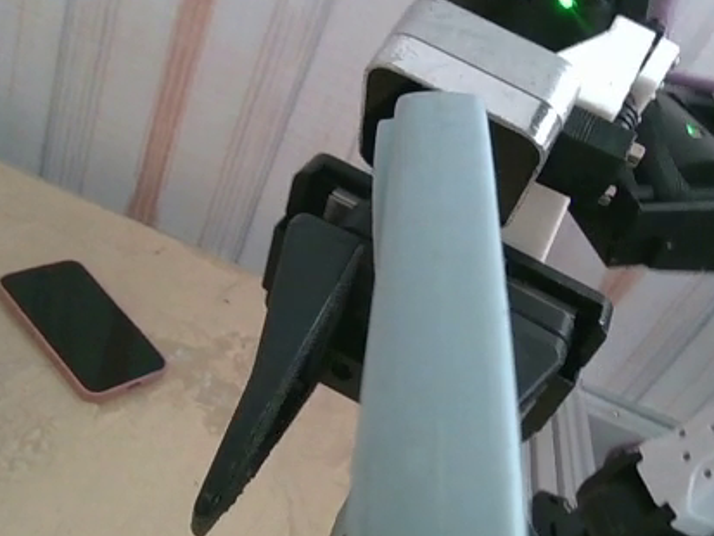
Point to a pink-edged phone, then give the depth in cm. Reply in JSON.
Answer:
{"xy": [82, 327], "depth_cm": 58.0}

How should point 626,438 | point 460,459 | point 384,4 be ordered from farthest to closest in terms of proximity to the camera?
1. point 626,438
2. point 384,4
3. point 460,459

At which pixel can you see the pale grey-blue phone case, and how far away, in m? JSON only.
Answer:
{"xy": [433, 438], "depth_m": 0.061}

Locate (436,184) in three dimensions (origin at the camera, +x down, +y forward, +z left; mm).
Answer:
(-10, 80, -10)

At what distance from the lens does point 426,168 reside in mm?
82

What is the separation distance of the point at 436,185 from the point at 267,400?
3.34 inches

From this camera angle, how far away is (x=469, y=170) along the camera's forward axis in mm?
82

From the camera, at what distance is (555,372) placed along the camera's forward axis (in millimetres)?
180

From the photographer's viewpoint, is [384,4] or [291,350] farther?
[384,4]

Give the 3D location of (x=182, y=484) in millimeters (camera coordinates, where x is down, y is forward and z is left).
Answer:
(160, 508, 127)

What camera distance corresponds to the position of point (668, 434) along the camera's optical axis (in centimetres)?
46.7

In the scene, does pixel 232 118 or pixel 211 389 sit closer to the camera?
pixel 211 389

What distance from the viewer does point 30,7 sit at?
2.325 feet

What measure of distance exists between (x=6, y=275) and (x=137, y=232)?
0.497ft

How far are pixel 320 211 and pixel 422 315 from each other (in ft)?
0.45

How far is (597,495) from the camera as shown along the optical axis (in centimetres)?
49.9

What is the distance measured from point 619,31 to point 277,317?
10.6cm

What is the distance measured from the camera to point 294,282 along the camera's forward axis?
167mm

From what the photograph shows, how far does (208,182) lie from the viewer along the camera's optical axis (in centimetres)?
77.2
